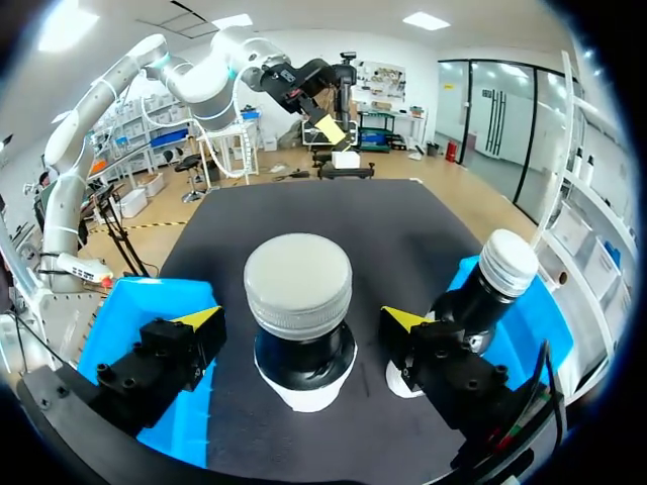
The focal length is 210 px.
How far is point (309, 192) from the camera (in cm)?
56.2
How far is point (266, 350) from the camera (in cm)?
9.4
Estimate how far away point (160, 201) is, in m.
2.158
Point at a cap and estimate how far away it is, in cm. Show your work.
Position in the image: (297, 273)
Endpoints: (245, 286), (351, 286)
Apparent size = 351 − 245 = 106 px
True size ≈ 3.6 cm
Distance = focal length × true size / apparent size = 210 × 3.6 / 106 = 7.1 cm
